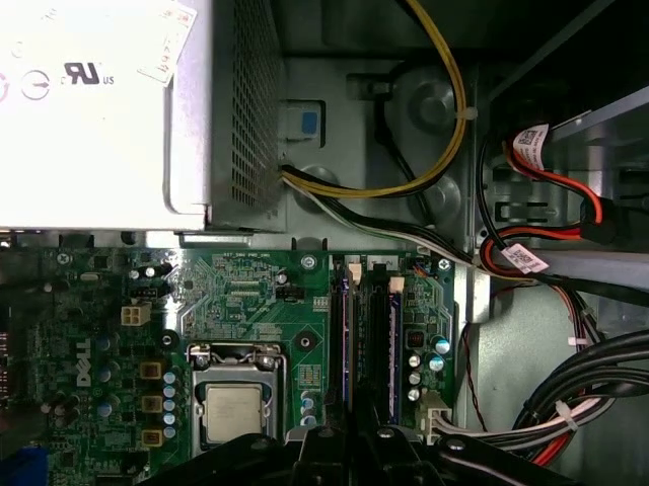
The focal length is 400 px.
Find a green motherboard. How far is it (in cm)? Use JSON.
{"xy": [158, 354], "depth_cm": 21.7}
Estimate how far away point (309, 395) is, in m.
0.217
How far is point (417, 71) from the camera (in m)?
0.224
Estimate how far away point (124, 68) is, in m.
0.073
